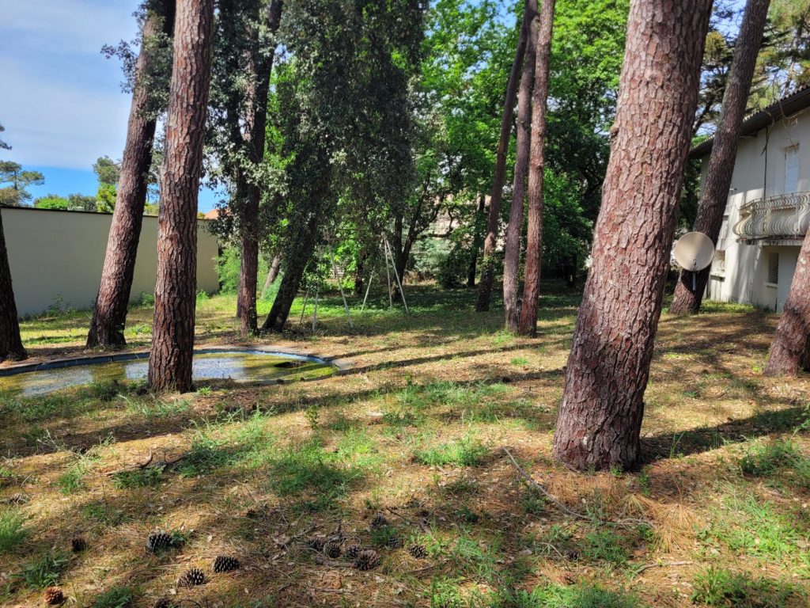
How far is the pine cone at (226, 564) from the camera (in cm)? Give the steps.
Endpoints: (212, 565), (240, 562)
Physical size ≈ 13.3 cm
Size in pixels = √((240 - 212)² + (565 - 562)²) = 28 px
Focal length ≈ 610 px
Depth = focal length × physical size / size in pixels = 610 × 13.3 / 28 = 289.8 cm
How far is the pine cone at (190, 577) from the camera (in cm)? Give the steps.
Endpoints: (177, 581), (206, 575)
Physical size ≈ 13.4 cm
Size in pixels = √((206 - 177)² + (581 - 575)²) = 30 px
Depth = focal length × physical size / size in pixels = 610 × 13.4 / 30 = 272.5 cm
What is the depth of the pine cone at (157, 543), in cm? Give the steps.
Endpoints: (146, 542), (173, 542)
Physical size ≈ 14.2 cm
Size in pixels = 173 - 146 = 27 px
Depth = focal length × physical size / size in pixels = 610 × 14.2 / 27 = 320.8 cm
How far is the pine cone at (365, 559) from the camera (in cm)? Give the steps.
Endpoints: (354, 560), (380, 560)
Physical size ≈ 12.5 cm
Size in pixels = 380 - 354 = 26 px
Depth = focal length × physical size / size in pixels = 610 × 12.5 / 26 = 293.3 cm
